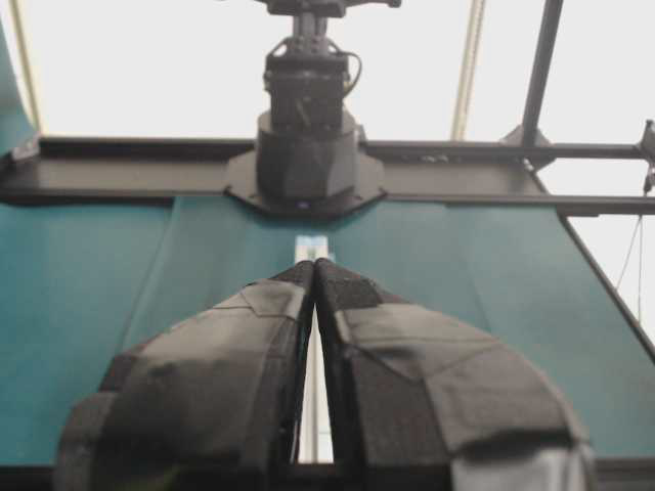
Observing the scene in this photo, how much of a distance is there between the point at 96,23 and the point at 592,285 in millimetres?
962

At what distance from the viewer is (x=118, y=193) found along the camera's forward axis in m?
0.758

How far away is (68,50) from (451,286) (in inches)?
36.79

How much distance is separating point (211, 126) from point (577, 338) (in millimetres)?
899

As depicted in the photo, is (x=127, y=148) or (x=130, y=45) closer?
(x=127, y=148)

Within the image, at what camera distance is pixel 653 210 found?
29.78 inches

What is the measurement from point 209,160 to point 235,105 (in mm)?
416

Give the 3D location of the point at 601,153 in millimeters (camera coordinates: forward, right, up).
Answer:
(888, 391, 120)

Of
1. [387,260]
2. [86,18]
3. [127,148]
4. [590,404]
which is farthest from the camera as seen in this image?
[86,18]

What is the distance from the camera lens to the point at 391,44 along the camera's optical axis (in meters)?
1.226

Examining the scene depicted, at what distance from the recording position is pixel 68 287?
60.6 centimetres

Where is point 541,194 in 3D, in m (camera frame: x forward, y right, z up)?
(0.773, 0.269, 0.055)

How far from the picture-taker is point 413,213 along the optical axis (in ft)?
2.396

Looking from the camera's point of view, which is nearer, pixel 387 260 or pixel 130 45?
pixel 387 260

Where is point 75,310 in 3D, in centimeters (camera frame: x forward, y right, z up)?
(57.6, -21.3, -6.1)

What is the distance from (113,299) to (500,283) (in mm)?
363

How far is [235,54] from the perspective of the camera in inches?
46.93

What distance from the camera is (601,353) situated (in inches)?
21.01

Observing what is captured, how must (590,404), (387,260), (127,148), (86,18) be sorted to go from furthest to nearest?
(86,18)
(127,148)
(387,260)
(590,404)

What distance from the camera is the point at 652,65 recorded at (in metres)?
1.241

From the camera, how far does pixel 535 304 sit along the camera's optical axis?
1.948ft

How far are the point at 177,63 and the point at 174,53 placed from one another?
0.77 inches
